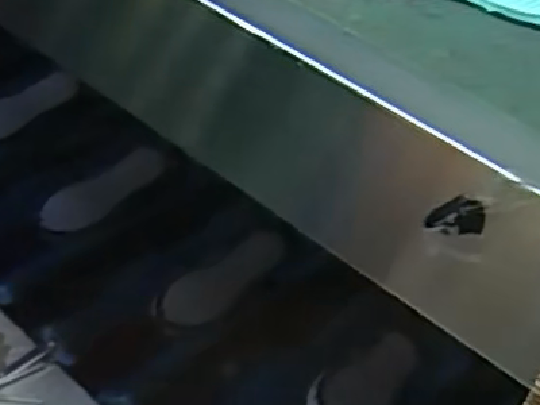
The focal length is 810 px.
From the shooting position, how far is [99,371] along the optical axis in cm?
76.6

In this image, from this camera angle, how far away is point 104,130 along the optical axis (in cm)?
100.7

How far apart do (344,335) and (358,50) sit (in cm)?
48.7

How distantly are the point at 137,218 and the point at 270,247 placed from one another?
16.7 centimetres

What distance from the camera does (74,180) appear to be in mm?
937

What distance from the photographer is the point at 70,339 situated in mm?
787

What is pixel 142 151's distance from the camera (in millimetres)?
968

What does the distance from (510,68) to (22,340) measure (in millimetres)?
512

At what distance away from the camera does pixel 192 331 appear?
2.652 feet

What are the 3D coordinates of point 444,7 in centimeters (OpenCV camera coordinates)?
(9.5, -10.6, 44.8)

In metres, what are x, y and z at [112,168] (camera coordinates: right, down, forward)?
(-0.188, -0.041, 0.952)

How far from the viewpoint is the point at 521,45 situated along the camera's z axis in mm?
426

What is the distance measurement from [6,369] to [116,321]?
0.137 meters

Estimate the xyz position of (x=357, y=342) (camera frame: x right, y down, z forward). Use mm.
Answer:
(88, 143, 826)

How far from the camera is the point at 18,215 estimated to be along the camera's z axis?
0.905m

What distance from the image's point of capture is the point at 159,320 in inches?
32.05
